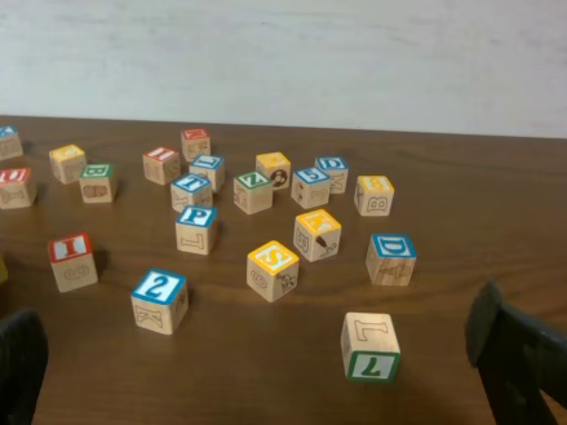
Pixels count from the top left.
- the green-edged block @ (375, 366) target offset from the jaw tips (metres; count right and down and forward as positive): (0.075, 0.133, 0.117)
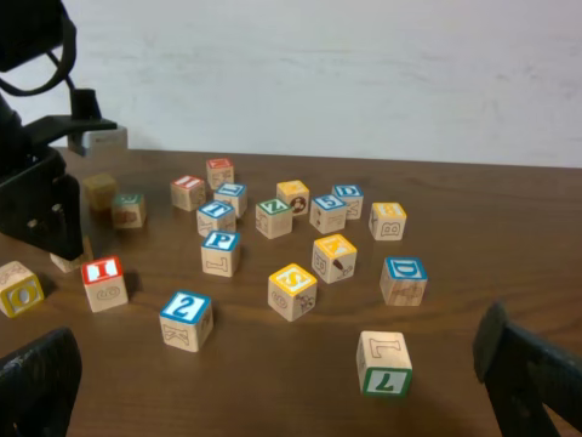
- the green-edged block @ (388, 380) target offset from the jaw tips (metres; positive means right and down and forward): (0.075, 0.132, 0.117)
